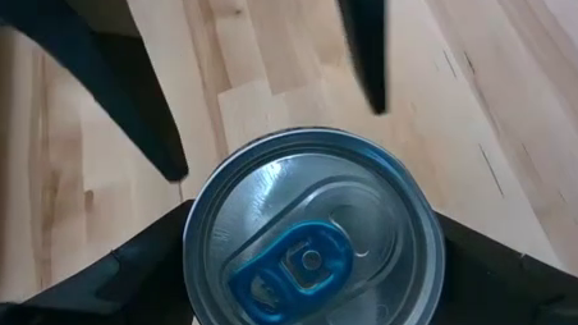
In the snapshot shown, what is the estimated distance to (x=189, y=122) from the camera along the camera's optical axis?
0.33 metres

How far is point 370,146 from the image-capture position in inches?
3.29

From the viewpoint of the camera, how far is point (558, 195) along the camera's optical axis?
253 mm

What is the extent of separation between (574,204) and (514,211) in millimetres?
32

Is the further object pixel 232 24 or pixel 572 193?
pixel 232 24

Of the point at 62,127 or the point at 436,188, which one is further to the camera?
the point at 62,127

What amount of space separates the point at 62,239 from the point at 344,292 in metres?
0.32

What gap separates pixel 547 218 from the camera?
0.25 metres

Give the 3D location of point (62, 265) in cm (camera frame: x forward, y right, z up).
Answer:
(31.9, -18.0, -8.1)

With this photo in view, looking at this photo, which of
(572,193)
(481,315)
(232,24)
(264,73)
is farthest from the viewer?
(232,24)

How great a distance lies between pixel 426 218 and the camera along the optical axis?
0.271ft

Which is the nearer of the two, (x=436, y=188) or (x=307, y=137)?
(x=307, y=137)

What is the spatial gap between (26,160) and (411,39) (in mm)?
347

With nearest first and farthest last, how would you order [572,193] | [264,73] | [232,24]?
[572,193] < [264,73] < [232,24]

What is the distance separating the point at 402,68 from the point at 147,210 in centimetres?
21.9

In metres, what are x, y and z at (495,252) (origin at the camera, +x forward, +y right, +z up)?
(0.078, 0.038, -0.016)

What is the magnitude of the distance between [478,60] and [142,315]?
11.48 inches

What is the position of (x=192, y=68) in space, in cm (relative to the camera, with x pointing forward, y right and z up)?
(35.1, -8.4, 8.1)

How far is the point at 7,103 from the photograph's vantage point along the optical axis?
0.40 metres

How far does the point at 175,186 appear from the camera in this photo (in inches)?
12.50

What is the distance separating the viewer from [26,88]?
39.5 cm

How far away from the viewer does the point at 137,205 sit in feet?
1.05

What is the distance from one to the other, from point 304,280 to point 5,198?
37.4 cm
